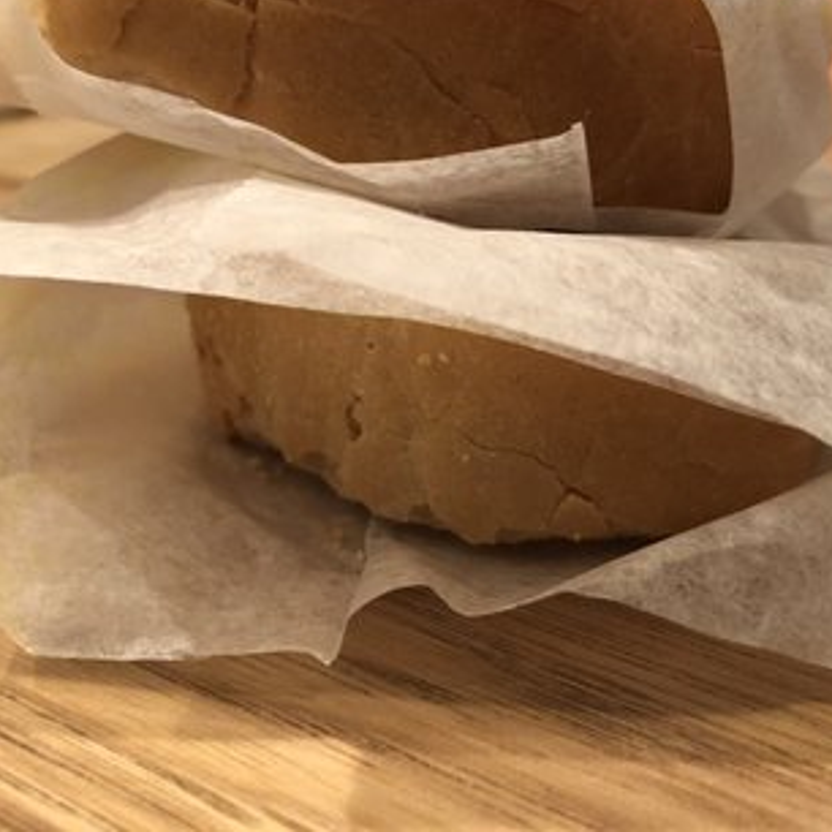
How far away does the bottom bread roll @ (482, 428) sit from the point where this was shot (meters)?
Looks like 0.296 meters.

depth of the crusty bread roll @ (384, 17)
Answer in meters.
Maybe 0.295 meters.

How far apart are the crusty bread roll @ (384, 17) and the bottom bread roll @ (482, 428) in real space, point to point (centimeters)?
Around 5.6 centimeters.

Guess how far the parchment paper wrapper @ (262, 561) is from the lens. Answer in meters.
Approximately 0.302 meters.

